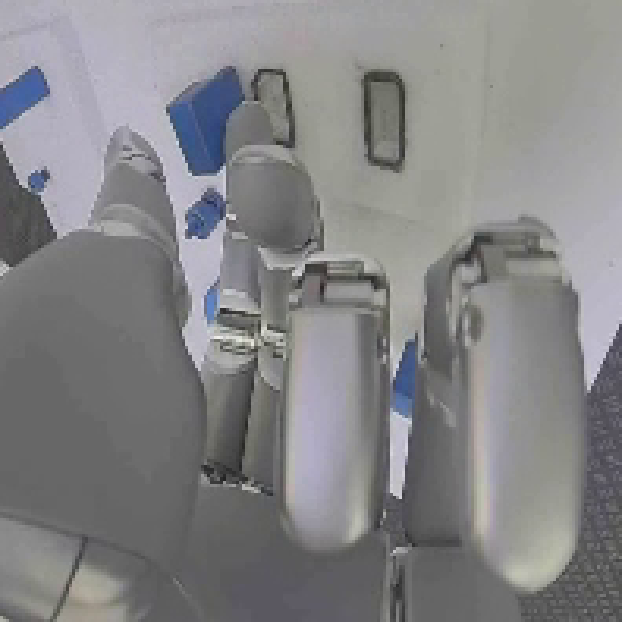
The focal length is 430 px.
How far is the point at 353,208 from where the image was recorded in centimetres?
13.8

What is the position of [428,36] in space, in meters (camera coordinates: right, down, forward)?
(0.031, -0.050, 0.094)

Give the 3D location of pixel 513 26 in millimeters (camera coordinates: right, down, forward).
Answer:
(50, -48, 87)

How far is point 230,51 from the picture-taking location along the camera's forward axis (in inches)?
4.83

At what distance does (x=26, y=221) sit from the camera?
1.245 feet

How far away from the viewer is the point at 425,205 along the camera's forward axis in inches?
4.80

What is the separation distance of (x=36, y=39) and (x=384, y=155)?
0.17 meters

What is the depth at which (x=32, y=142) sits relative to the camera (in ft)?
0.73

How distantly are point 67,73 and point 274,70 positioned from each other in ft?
0.39

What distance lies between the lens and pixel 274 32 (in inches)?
4.40

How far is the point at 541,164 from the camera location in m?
0.10

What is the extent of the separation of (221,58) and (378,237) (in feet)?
0.23

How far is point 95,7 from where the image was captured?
0.14 metres

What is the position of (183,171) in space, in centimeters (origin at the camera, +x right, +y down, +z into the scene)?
(-5.5, -5.0, 17.7)

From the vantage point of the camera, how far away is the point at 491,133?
0.10m
